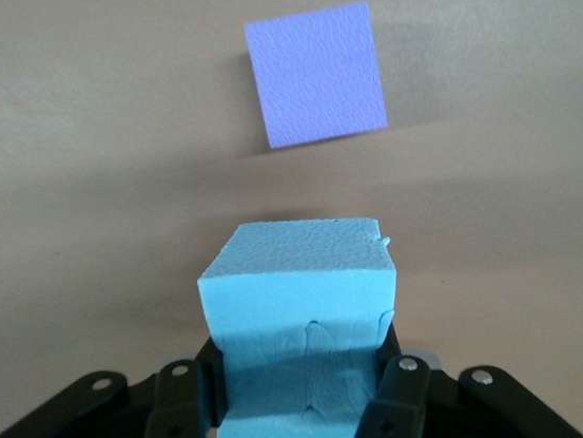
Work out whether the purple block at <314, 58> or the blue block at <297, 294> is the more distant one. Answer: The purple block lies farther out.
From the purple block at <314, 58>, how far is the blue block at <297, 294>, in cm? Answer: Close to 12 centimeters.
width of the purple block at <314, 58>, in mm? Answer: I'd put it at 58 millimeters.
